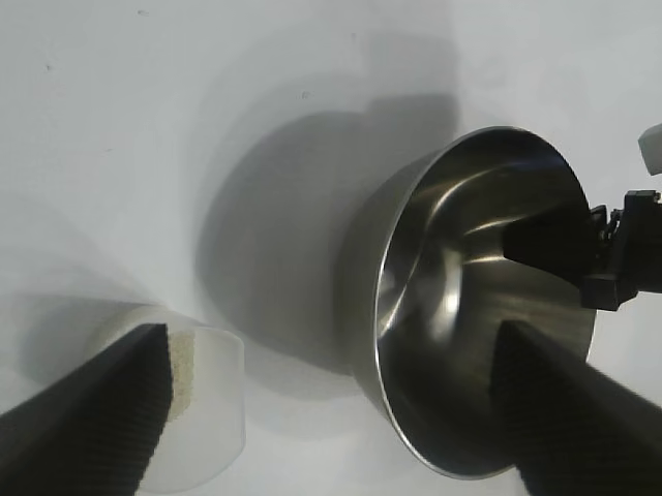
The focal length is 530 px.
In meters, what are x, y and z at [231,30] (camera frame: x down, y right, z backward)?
(-0.125, -0.065, -0.329)

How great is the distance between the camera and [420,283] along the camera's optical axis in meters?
0.394

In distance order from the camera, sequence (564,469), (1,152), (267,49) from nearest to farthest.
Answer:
(564,469)
(1,152)
(267,49)

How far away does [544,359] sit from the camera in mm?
100

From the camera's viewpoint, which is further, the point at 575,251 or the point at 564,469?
the point at 575,251

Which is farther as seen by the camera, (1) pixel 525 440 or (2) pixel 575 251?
(2) pixel 575 251

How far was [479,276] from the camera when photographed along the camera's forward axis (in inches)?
15.66

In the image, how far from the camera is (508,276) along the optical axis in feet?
1.283

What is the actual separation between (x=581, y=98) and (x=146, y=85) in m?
0.427

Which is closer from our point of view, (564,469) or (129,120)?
(564,469)

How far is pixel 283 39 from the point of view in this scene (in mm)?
351

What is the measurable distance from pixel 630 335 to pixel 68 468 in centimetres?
61.7

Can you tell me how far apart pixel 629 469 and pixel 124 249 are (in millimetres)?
277

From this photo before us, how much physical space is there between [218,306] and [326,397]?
0.339ft

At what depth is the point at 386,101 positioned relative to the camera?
0.398 metres

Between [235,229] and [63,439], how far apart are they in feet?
0.858

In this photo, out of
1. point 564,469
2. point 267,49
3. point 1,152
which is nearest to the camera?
point 564,469

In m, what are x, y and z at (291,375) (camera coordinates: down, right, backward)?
(0.096, -0.031, -0.362)

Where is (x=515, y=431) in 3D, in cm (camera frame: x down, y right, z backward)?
(4.1, 3.7, -11.2)

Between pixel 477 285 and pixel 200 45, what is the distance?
25.2 centimetres

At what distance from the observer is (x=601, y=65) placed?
560 mm

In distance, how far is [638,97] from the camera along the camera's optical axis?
1.988 ft

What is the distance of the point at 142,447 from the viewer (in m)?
0.107
